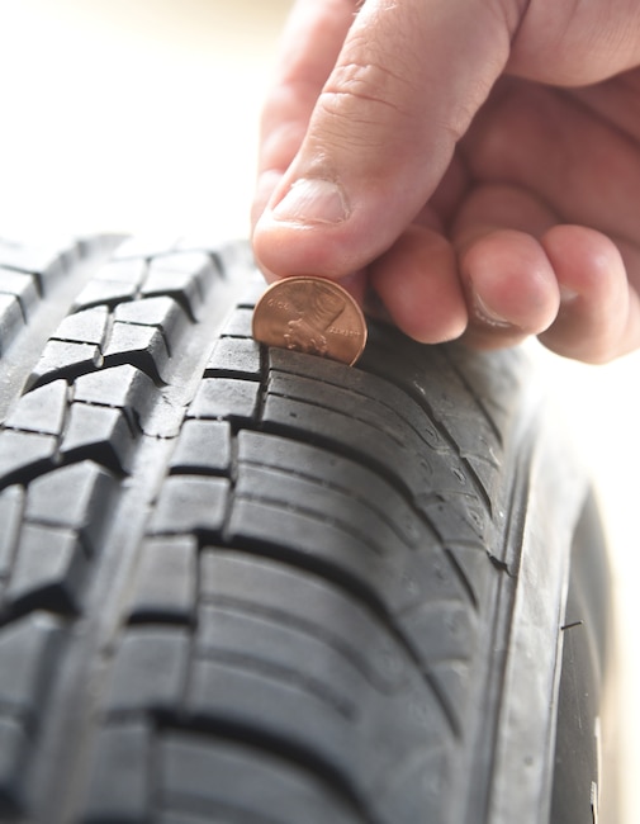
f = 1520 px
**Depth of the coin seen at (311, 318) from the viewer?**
The coin seen at (311, 318) sits about 253 mm away.

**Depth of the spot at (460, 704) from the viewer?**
The spot at (460, 704) sits about 215 mm away.

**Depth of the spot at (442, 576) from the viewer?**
The spot at (442, 576) sits about 227 mm away.

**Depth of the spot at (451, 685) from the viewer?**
The spot at (451, 685) sits about 215 mm away.

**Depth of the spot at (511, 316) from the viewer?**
The spot at (511, 316) sits about 269 mm away.

